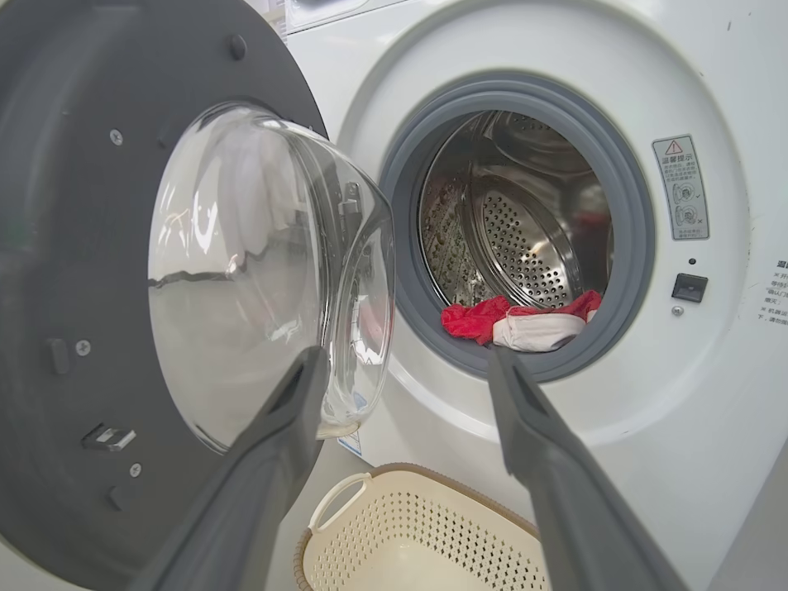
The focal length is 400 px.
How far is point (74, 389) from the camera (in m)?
0.172
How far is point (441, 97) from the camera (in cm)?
42.2
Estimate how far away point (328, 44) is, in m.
0.483
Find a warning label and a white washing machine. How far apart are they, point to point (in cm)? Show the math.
Warning label: pixel (675, 151), depth ≈ 30.5 cm
White washing machine: pixel (763, 88), depth ≈ 24.8 cm
Difference across the image ≈ 3.3 cm
Depth difference = 30.5 − 24.8 = 5.7 cm
Total distance = √(difference across the image² + depth difference²) = √(3.3² + 5.7²) = 6.6 cm
